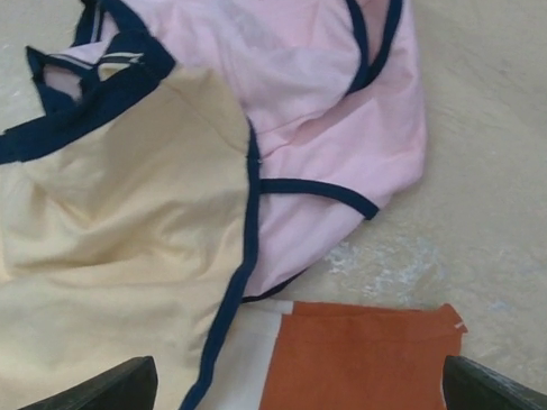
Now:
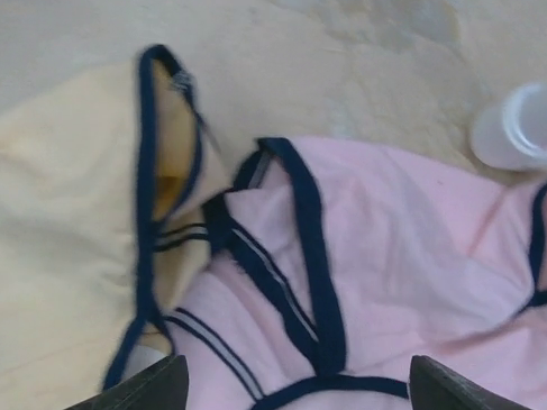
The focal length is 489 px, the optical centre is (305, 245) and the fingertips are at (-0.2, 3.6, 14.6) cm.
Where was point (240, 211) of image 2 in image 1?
[79, 61]
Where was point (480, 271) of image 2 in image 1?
[308, 53]
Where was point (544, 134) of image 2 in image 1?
out of view
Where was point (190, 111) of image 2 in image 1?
out of view
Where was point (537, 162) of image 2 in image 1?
out of view
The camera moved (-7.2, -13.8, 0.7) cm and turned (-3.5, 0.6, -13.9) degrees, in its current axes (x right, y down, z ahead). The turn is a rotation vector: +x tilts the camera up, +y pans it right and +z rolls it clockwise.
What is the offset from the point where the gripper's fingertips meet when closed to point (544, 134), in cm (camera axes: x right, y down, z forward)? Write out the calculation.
Same point in image 1: out of view, so can't triangulate
Depth by eye ≈ 20.3 cm
Right of the camera = (x - centre x) · depth / focal length = (544 - 305) · 20.3 / 489 = 9.9 cm
Down from the camera = (y - centre y) · depth / focal length = (134 - 245) · 20.3 / 489 = -4.6 cm
Offset = (right, down, depth) - fingertips = (9.9, -4.6, 20.3) - (-0.2, 3.6, 14.6) = (10.1, -8.2, 5.7) cm
Is that point where the fingertips would close? no
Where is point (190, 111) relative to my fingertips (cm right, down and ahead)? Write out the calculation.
Same point in image 1: out of view, so can't triangulate
Depth by eye ≈ 19.3 cm
Right of the camera = (x - centre x) · depth / focal length = (190 - 305) · 19.3 / 489 = -4.5 cm
Down from the camera = (y - centre y) · depth / focal length = (111 - 245) · 19.3 / 489 = -5.3 cm
Offset = (right, down, depth) - fingertips = (-4.5, -5.3, 19.3) - (-0.2, 3.6, 14.6) = (-4.3, -8.9, 4.7) cm
Is that point where the fingertips would close? no
